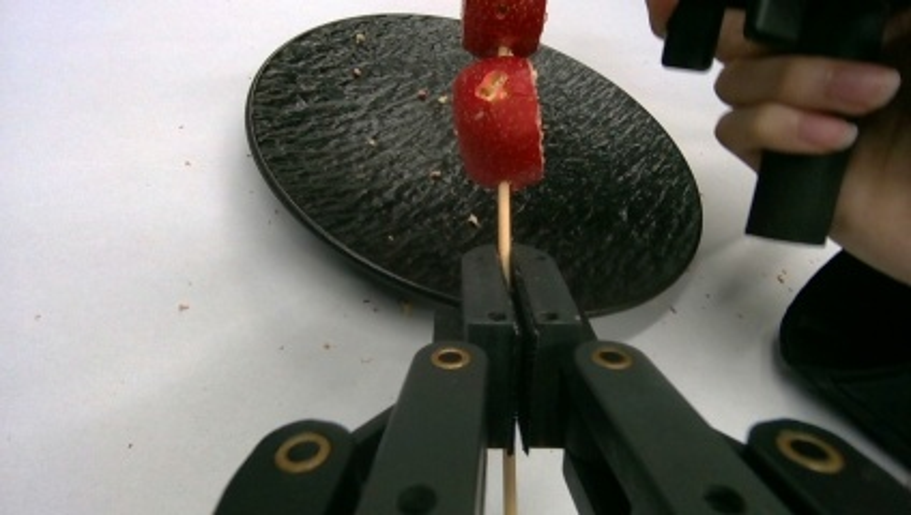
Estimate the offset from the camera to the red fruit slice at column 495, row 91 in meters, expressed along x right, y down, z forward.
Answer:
(0.008, -0.033, 0.092)
